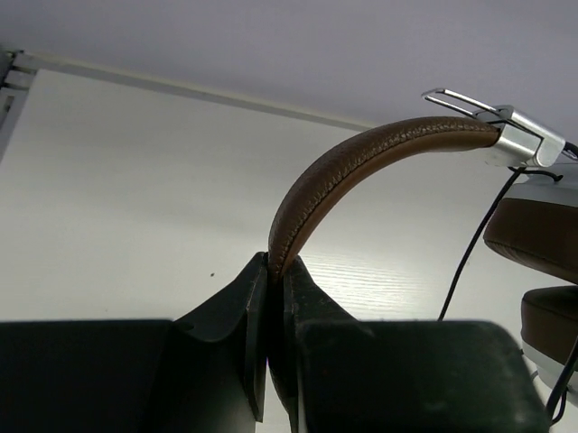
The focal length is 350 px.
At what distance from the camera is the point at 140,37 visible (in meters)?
0.44

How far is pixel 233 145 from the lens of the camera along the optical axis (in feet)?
1.66

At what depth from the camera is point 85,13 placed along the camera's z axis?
412 millimetres

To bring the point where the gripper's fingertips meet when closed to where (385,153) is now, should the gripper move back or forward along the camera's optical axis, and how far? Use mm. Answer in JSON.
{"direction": "back", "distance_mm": 35}

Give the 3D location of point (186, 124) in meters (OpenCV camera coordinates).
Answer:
(-0.149, -0.137, 0.500)

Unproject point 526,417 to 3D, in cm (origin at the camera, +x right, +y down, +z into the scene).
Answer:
(2.0, 1.7, 3.0)

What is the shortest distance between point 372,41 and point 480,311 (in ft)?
1.29

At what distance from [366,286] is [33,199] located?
1.426ft

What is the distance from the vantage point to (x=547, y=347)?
16.1 cm

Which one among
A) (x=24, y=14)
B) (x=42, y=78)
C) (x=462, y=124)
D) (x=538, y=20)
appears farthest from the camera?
(x=42, y=78)

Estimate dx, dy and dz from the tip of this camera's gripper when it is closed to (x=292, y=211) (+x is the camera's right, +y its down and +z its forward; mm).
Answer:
(6, -20, -32)

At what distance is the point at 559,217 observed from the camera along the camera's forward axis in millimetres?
138

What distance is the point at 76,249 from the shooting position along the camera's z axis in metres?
0.42

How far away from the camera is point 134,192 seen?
45.5 cm

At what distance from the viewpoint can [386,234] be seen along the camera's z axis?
51.0 centimetres

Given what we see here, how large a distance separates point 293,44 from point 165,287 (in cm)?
33.5

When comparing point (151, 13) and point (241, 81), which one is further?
point (241, 81)

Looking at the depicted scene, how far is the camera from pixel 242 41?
433 mm

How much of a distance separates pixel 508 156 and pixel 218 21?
1.258 feet

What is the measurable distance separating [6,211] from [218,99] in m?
0.30

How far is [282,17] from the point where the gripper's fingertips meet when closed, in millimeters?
349

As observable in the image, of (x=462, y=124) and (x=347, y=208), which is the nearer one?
(x=462, y=124)

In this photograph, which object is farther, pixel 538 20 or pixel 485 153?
pixel 538 20

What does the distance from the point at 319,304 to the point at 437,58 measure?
1.450 ft

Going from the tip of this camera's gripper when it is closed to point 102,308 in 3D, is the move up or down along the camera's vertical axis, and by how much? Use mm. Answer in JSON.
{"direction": "down", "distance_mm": 85}

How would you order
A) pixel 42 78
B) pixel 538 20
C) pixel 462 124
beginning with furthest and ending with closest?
pixel 42 78
pixel 538 20
pixel 462 124

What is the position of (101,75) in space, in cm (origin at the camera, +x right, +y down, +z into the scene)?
(-27.0, -20.8, 49.6)
